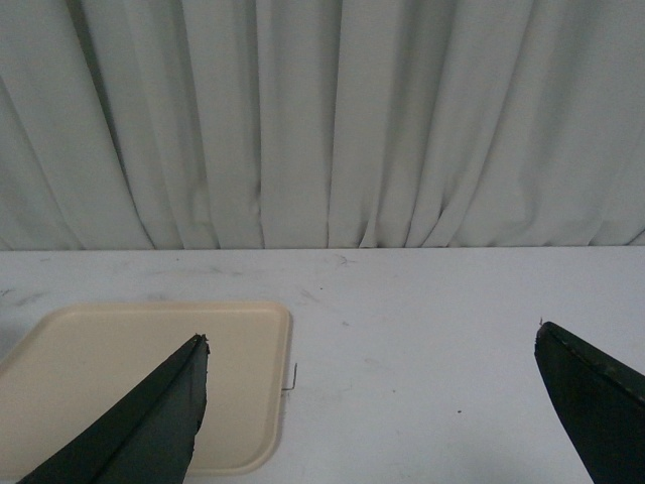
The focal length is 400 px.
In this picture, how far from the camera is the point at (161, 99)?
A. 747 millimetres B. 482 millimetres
B. 482 millimetres

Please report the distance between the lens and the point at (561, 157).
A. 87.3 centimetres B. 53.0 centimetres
B. 53.0 centimetres

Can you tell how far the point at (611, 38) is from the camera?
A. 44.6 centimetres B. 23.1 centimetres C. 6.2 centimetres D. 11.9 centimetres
A. 44.6 centimetres

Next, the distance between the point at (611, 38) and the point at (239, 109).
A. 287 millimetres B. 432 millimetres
B. 432 millimetres

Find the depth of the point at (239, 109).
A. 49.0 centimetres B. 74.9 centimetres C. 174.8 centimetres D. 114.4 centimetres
A. 49.0 centimetres

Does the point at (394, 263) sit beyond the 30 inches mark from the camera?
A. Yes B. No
B. No

